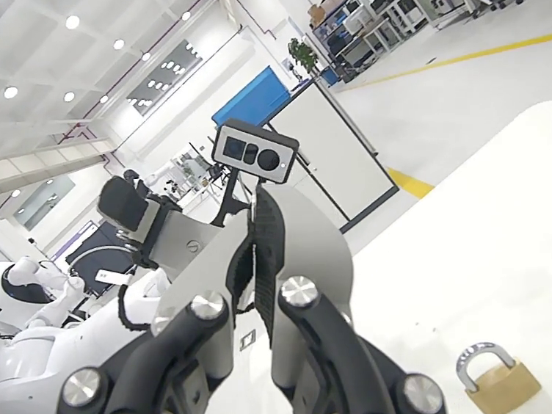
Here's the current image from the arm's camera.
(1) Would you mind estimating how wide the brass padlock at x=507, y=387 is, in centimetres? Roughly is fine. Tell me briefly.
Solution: Edge to edge, the brass padlock at x=507, y=387 spans 4 cm.
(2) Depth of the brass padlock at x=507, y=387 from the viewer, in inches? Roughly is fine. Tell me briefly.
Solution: The brass padlock at x=507, y=387 appears at a camera distance of 9 in.
